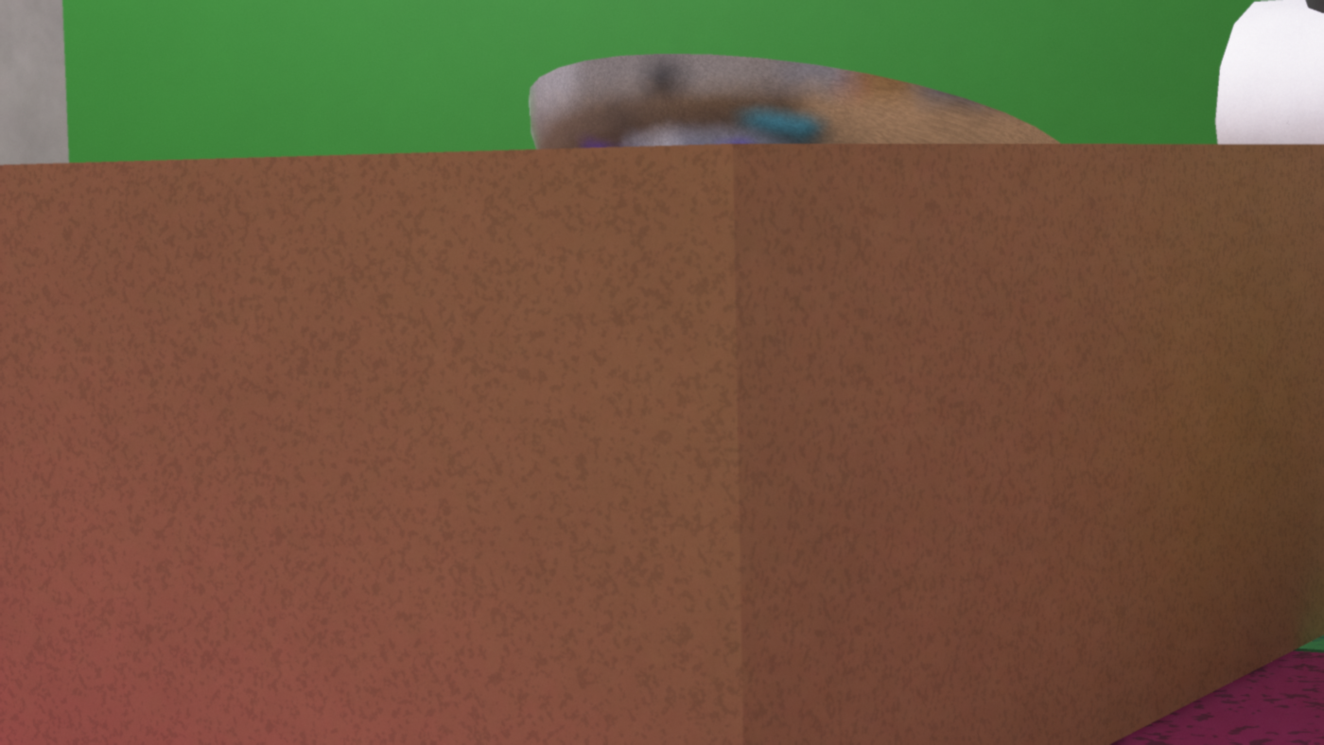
Q1. Could you check if the point at (532, 302) is closer to the camera than 30 cm?
A1. nope

Q2. Could you check if the point at (913, 490) is closer to the camera than 20 cm?
A2. nope

Q3. Could you check if the point at (1114, 621) is closer to the camera than 110 cm?
A3. yep

Q4. Could you check if the point at (400, 62) is closer to the camera than 200 cm?
A4. yep

